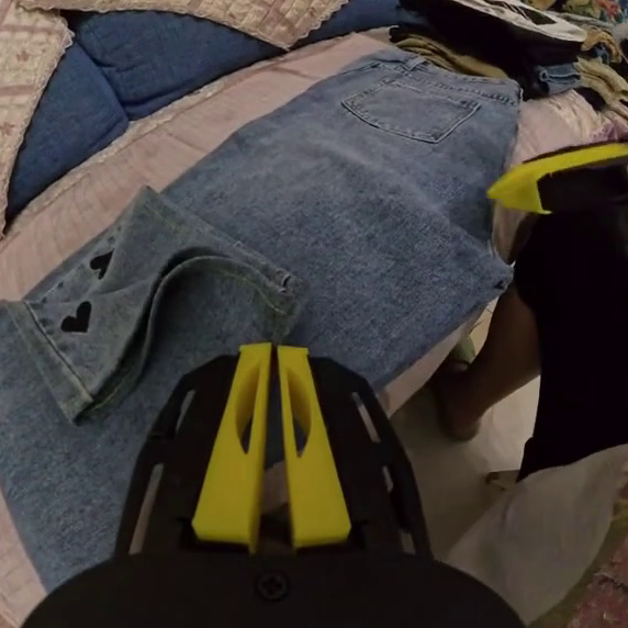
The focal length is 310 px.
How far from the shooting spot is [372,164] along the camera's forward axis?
0.523 meters

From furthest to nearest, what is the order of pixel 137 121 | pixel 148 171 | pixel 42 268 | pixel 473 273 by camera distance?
pixel 137 121 → pixel 148 171 → pixel 42 268 → pixel 473 273

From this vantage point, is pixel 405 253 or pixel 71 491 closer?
pixel 71 491

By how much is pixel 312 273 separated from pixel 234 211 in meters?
0.180

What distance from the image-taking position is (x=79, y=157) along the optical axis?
730mm

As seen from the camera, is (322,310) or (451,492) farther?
(451,492)

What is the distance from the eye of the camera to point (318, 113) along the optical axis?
2.026 feet

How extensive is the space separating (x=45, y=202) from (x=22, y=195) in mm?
95

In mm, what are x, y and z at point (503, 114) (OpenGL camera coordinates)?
(460, 480, -587)

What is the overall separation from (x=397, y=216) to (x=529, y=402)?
3.910 ft

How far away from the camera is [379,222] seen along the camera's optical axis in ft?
1.531

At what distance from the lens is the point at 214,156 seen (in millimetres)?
575

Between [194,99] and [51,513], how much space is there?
1.128 m

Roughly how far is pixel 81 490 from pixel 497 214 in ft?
2.404

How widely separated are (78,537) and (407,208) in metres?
0.620

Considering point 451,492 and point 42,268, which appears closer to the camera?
point 42,268

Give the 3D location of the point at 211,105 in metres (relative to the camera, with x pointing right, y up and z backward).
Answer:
(-0.282, 0.626, -0.778)

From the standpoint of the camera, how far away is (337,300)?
0.398 m

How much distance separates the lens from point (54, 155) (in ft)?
2.150

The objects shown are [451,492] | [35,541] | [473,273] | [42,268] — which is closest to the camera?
[35,541]

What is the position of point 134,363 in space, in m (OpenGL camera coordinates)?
(-0.208, -0.055, -0.317)

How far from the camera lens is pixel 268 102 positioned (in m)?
0.739

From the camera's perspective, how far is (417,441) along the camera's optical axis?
1.122 m
